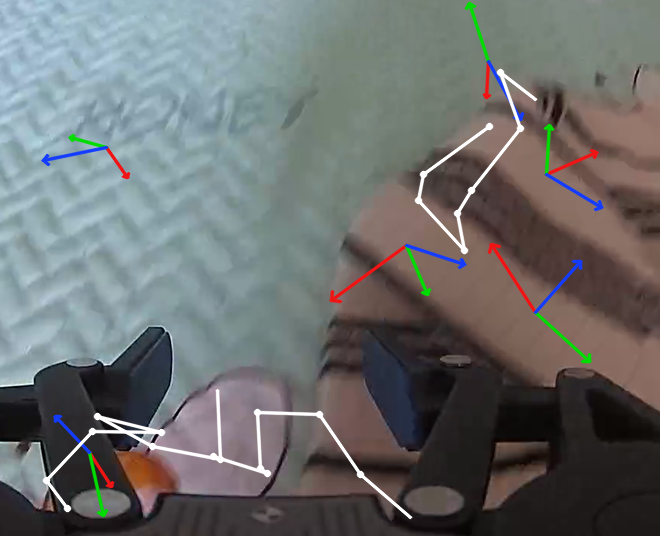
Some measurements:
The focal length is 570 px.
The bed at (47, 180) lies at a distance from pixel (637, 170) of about 29.4 centimetres.
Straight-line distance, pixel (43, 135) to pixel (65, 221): 6.9 centimetres.
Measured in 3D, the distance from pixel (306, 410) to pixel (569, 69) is 28.0 centimetres.
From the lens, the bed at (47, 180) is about 25.6 centimetres away.
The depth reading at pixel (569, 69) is 33.5 centimetres.
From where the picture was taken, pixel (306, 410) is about 19.9 centimetres away.
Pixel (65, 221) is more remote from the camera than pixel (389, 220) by 4.7 centimetres.
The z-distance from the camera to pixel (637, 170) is 24.7 centimetres.
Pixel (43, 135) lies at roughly 27.5 centimetres from the camera.
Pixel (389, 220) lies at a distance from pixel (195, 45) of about 20.7 centimetres.
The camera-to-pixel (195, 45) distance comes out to 32.7 centimetres.
